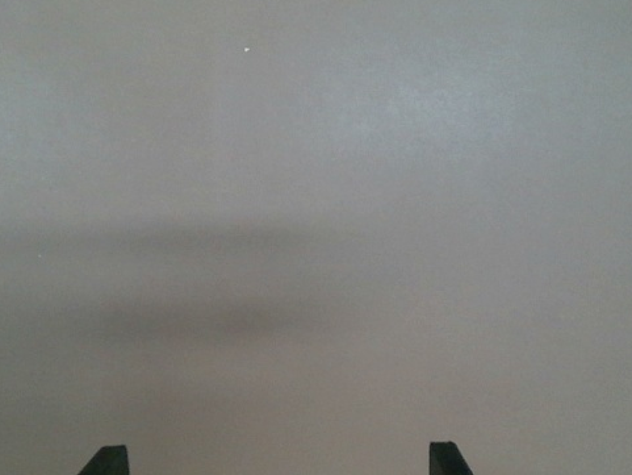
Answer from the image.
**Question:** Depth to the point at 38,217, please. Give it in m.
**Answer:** It's roughly 0.602 meters from the lens.

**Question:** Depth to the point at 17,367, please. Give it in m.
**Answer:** It's roughly 0.633 meters from the lens.

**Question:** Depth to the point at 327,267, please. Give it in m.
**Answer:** It's roughly 0.599 meters from the lens.

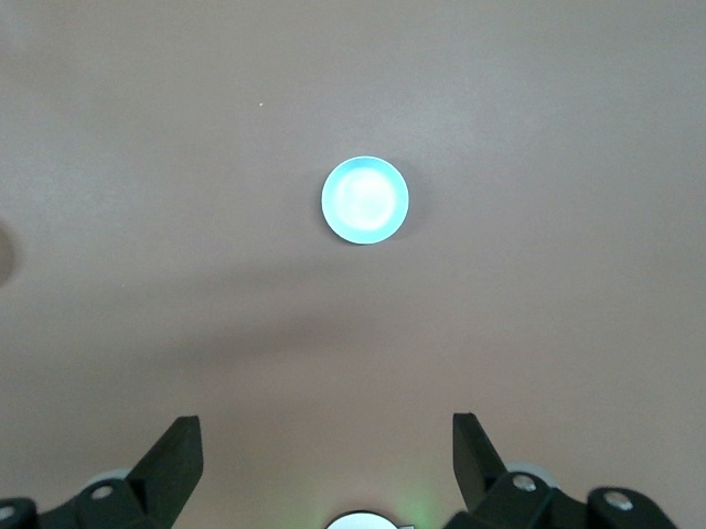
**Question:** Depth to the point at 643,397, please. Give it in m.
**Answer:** It's roughly 0.684 meters from the lens.

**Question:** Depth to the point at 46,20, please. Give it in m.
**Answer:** It's roughly 0.585 meters from the lens.

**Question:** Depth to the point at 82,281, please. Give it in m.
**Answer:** It's roughly 0.653 meters from the lens.

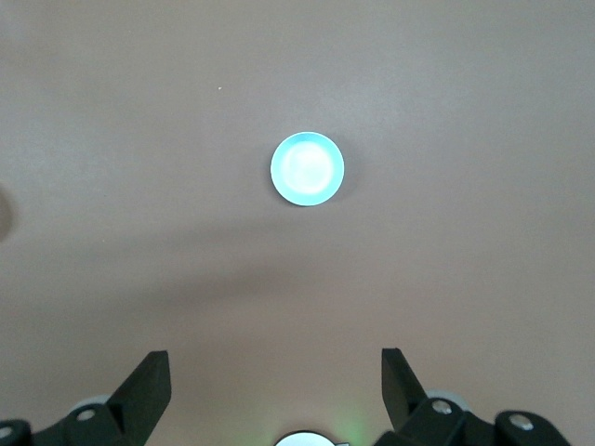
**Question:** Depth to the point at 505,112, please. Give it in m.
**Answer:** It's roughly 0.610 meters from the lens.

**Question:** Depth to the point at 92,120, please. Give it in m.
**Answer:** It's roughly 0.615 meters from the lens.

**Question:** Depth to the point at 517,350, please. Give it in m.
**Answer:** It's roughly 0.690 meters from the lens.

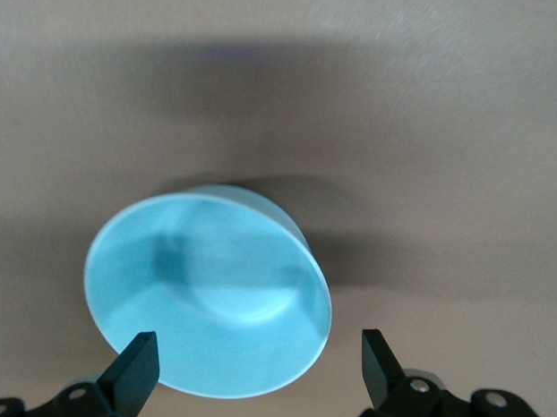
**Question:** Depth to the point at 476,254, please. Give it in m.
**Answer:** It's roughly 0.187 meters from the lens.

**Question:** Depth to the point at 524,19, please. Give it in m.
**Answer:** It's roughly 0.143 meters from the lens.

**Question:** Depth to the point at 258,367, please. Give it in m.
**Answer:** It's roughly 0.194 meters from the lens.

